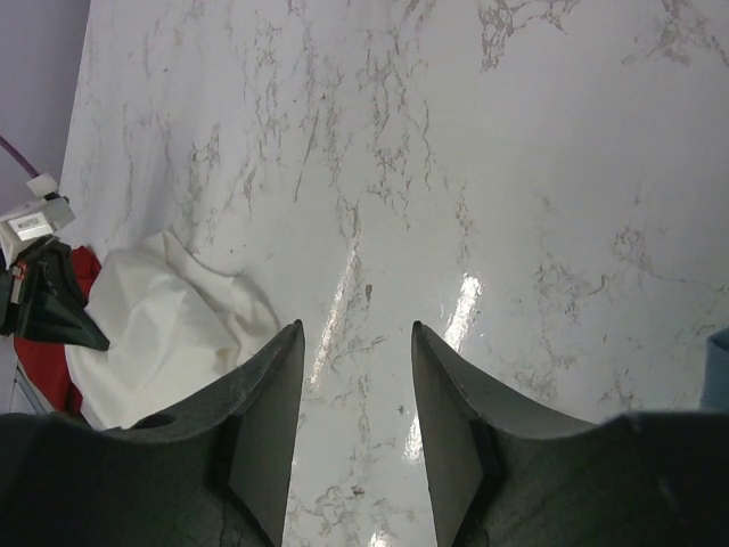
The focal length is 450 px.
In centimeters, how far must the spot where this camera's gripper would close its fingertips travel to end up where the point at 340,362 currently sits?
23.6

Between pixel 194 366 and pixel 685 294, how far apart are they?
40.3 centimetres

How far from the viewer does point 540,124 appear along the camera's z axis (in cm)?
28.4

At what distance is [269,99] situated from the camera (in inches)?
17.49

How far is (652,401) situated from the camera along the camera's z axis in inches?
9.59

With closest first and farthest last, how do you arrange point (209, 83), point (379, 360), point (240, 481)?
point (240, 481), point (379, 360), point (209, 83)

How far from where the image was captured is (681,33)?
9.49 inches

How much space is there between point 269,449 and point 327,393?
0.298 meters

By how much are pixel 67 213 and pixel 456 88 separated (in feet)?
1.269

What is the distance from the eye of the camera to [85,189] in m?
0.709

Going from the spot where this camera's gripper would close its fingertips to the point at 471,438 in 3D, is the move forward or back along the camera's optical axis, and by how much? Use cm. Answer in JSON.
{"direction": "back", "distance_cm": 7.8}

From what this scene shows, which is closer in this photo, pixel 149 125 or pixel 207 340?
pixel 207 340

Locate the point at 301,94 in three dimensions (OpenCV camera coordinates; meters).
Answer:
(-0.058, -0.170, 0.417)

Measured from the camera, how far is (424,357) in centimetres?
12.5

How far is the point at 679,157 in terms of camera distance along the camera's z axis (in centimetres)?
23.9

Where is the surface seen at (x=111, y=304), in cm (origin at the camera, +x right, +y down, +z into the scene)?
(-29.1, 3.5, 51.2)

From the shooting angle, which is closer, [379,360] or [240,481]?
[240,481]

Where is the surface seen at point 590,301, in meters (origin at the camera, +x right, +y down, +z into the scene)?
(0.136, 0.016, 0.264)

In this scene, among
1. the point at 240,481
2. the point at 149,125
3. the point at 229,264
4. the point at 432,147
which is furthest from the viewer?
the point at 149,125

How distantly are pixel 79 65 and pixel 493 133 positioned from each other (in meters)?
0.800

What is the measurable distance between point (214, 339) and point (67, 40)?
660 millimetres

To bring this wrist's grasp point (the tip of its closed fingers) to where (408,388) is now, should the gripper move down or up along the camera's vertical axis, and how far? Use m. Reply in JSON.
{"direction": "down", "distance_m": 0.065}

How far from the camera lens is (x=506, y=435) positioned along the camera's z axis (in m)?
0.060

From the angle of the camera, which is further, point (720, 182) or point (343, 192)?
point (343, 192)

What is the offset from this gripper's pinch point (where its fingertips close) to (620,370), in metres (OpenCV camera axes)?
(0.150, 0.035, 0.104)

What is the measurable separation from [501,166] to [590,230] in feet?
0.235

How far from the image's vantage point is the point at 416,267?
0.337m
